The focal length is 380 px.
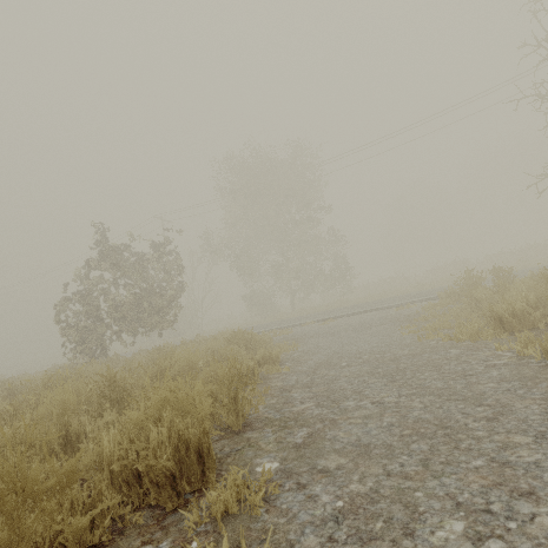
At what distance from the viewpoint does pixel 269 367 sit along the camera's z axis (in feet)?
23.4

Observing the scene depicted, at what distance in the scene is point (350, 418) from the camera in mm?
3417

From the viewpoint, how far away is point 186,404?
279cm

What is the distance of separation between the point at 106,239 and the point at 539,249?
27.2m

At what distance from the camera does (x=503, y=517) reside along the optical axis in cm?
174

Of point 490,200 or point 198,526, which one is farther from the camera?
point 490,200

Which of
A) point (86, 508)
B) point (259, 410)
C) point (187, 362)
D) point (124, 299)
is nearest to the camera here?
point (86, 508)

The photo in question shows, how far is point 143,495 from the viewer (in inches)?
103

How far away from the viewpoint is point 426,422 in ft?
9.80

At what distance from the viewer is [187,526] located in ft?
7.06

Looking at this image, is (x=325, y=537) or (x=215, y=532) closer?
(x=325, y=537)

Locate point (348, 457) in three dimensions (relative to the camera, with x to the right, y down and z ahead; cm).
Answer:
(47, 119, 263)

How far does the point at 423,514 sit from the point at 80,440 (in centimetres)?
338

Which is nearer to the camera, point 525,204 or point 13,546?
point 13,546

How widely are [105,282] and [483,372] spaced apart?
14826mm

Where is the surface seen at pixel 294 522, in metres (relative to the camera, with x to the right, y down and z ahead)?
(0.09, 1.22, 2.00)

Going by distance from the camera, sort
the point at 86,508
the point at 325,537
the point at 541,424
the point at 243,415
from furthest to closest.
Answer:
the point at 243,415, the point at 541,424, the point at 86,508, the point at 325,537

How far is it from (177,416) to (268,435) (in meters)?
0.95

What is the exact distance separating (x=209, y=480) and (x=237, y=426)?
1.19 metres

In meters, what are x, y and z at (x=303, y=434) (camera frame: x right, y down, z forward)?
(0.22, 1.31, 3.27)

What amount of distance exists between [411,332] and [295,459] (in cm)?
577

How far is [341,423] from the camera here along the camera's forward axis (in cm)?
334
